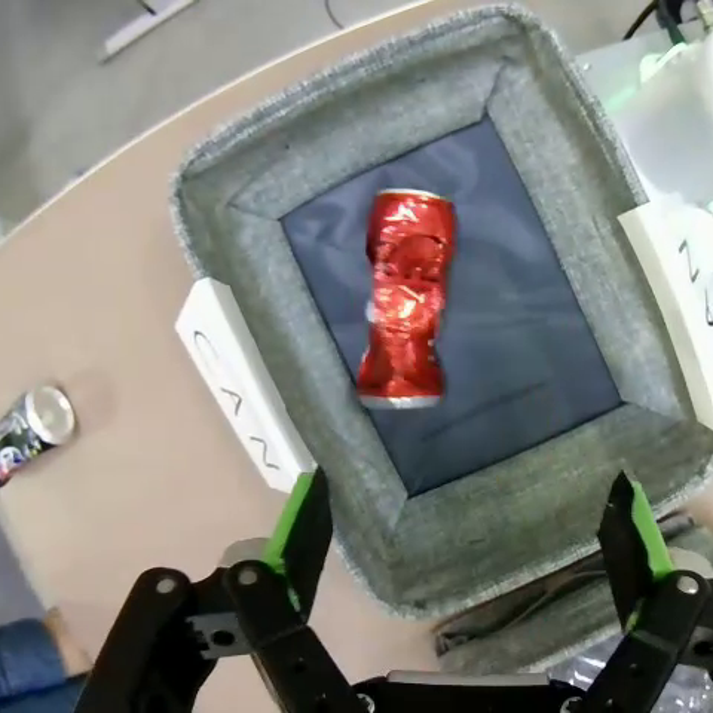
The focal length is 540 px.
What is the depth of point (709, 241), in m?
0.479
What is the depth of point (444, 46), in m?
0.258
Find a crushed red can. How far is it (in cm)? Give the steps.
Location: (413, 223)
Edges: (399, 408), (415, 190)
Size in pixels = √((415 − 399)² + (408 − 190)²) = 219 px
Physical size ≈ 12.7 cm
Depth = focal length × physical size / size in pixels = 540 × 12.7 / 219 = 31.3 cm
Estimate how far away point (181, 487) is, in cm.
37.5
